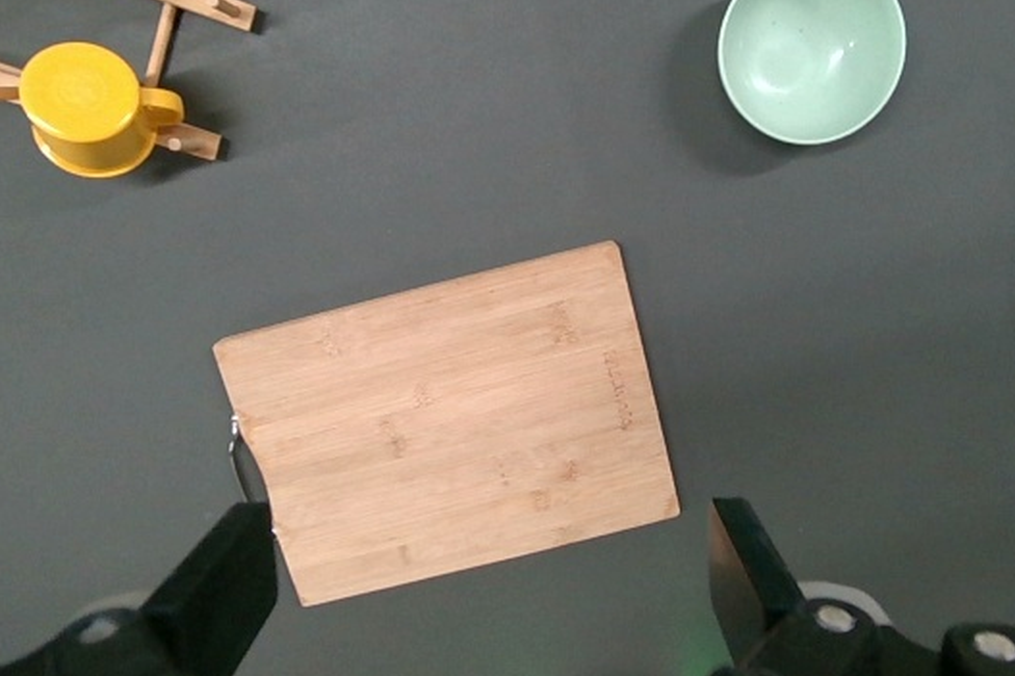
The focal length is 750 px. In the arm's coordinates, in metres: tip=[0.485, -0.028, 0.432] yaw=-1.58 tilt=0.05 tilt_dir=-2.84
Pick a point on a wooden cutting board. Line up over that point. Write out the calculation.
Wooden cutting board: pixel (465, 422)
Going straight down, the gripper lands at: (519, 271)
Offset right in the image: about -0.048 m
Offset up in the image: about -0.122 m
Image right, in the arm's axes = (cos(yaw), sin(yaw)) = (cos(-1.58), sin(-1.58)) = (-0.009, -1.000)
Image up, in the arm's axes = (-sin(yaw), cos(yaw)) = (1.000, -0.009)
Move = offset right * image right + offset up * image up = -0.048 * (-0.009, -1.000) + (-0.122) * (1.000, -0.009) = (-0.122, 0.049) m
Goal = tip + move = (0.485, -0.028) + (-0.122, 0.049) = (0.363, 0.021) m
Distance to move = sqrt((-0.122)^2 + 0.049^2) = 0.131 m
Lined up before moving (within 0.02 m)? 0.131 >= 0.02, so no
